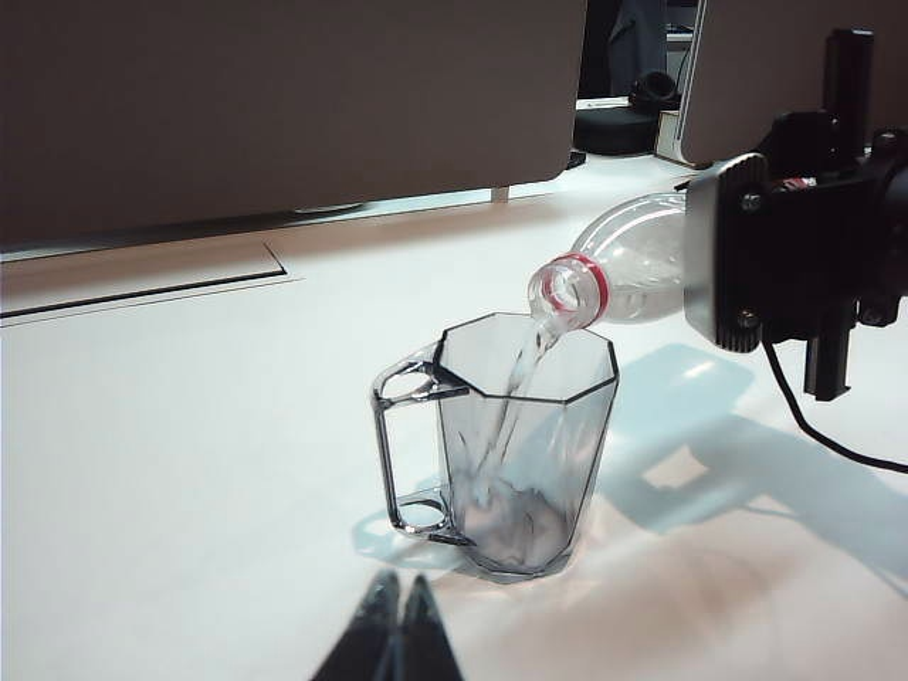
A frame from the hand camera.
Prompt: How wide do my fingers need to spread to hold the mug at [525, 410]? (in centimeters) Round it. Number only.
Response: 10

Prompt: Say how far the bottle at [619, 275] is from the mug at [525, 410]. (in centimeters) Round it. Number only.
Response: 8

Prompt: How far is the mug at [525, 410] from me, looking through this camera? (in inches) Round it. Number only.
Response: 10

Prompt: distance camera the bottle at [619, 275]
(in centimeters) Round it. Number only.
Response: 29

